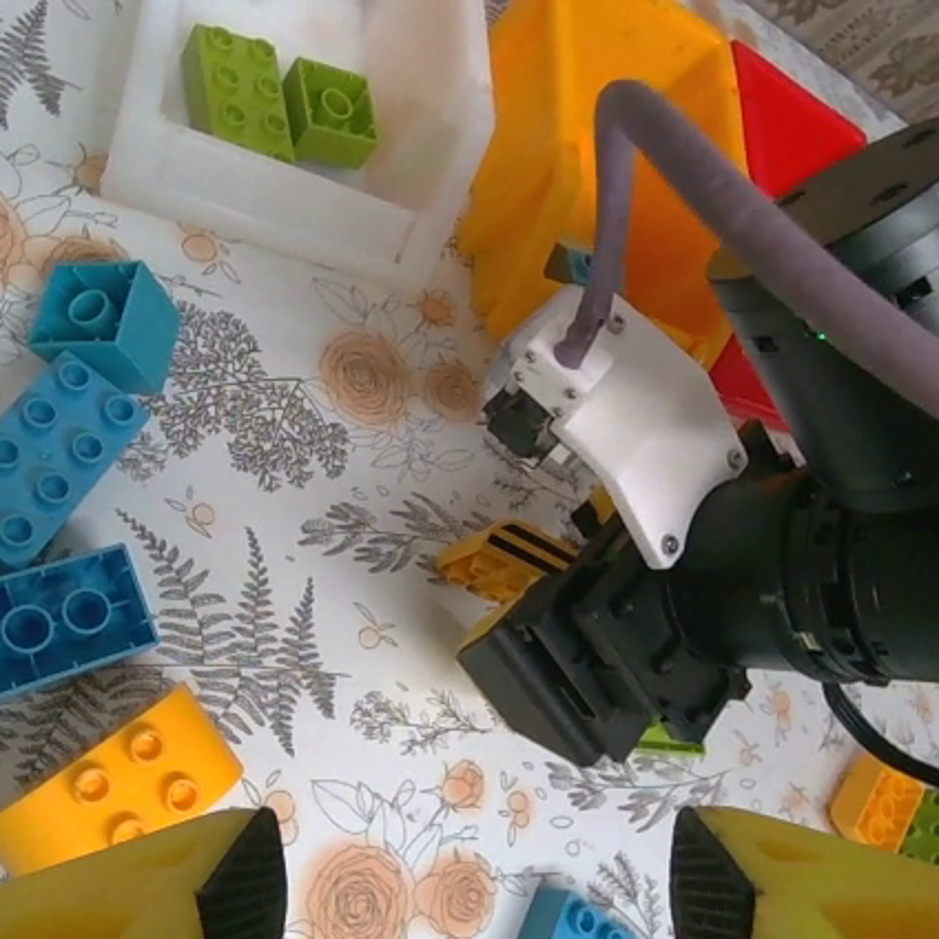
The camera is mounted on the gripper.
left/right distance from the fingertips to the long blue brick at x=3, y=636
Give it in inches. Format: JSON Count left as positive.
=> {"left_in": 4.8}
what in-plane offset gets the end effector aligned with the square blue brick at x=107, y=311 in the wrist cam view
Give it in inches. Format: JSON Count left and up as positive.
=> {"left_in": 4.4, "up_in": 0.7}
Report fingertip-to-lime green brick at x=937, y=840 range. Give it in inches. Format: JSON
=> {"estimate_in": 17.7}
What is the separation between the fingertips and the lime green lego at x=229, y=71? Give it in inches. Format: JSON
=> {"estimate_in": 12.4}
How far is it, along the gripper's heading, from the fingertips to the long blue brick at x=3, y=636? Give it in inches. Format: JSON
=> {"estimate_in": 4.7}
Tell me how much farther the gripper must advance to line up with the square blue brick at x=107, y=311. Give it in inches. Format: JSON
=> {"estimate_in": 7.8}
